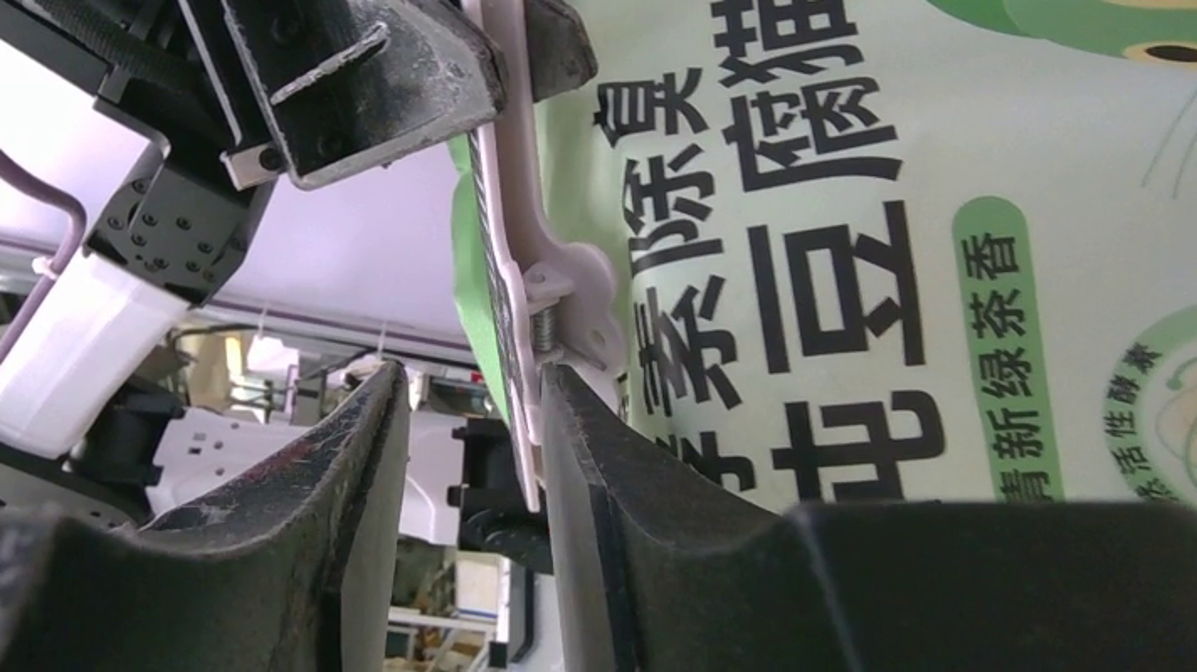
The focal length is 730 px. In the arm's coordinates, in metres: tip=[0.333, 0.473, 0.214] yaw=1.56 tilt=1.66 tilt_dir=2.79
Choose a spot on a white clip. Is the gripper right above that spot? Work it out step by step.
White clip: pixel (548, 276)
Where the gripper would land: (511, 380)
Error right in the image ≈ 0.023 m
Error up in the image ≈ 0.004 m
Image right, in the arm's axes = (cos(yaw), sin(yaw)) = (cos(1.56), sin(1.56)) = (0.011, 1.000)
Image up, in the arm's axes = (-sin(yaw), cos(yaw)) = (-1.000, 0.011)
Move = error right × image right + error up × image up = 0.023 × (0.011, 1.000) + 0.004 × (-1.000, 0.011) = (-0.004, 0.023) m
Target = tip + move = (0.333, 0.473) + (-0.004, 0.023) = (0.329, 0.496) m
Length of the move = √((-0.004)² + 0.023²) = 0.023 m
Lined up (within 0.02 m)? 0.023 ≥ 0.02, so no
